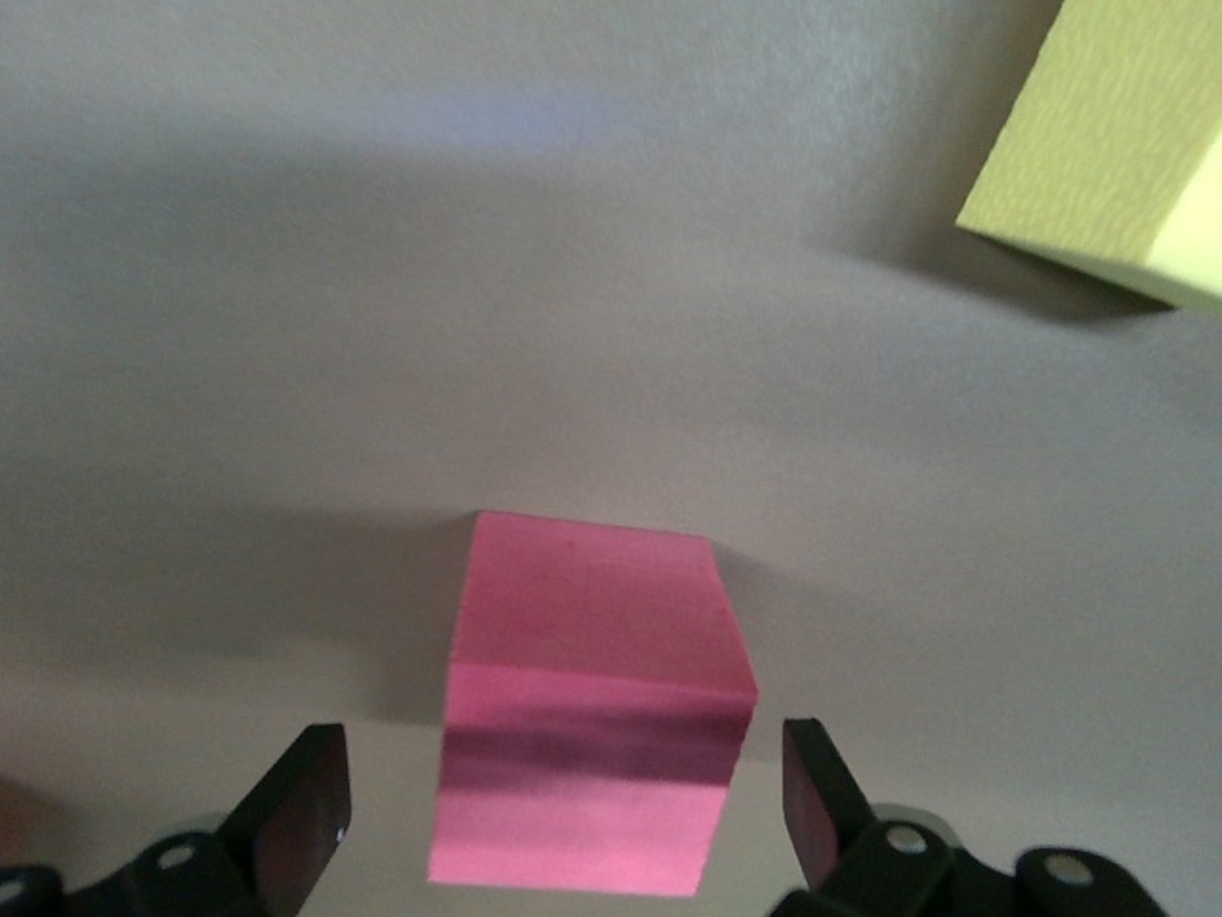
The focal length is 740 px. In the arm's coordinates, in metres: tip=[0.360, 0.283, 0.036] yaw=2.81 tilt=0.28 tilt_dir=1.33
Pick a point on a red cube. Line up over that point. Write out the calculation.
Red cube: pixel (583, 698)
Where the gripper would land: (566, 730)
Error right in the image ≈ 0.004 m
Error up in the image ≈ 0.025 m
Image right, in the arm's axes = (cos(yaw), sin(yaw)) = (cos(2.81), sin(2.81)) = (-0.946, 0.326)
Image up, in the arm's axes = (-sin(yaw), cos(yaw)) = (-0.326, -0.946)
Move = error right × image right + error up × image up = 0.004 × (-0.946, 0.326) + 0.025 × (-0.326, -0.946) = (-0.012, -0.022) m
New position = tip + move = (0.360, 0.283) + (-0.012, -0.022) = (0.348, 0.261) m
Distance to move = √((-0.012)² + (-0.022)²) = 0.025 m
Lined up before moving (within 0.02 m)? 0.025 ≥ 0.02, so no
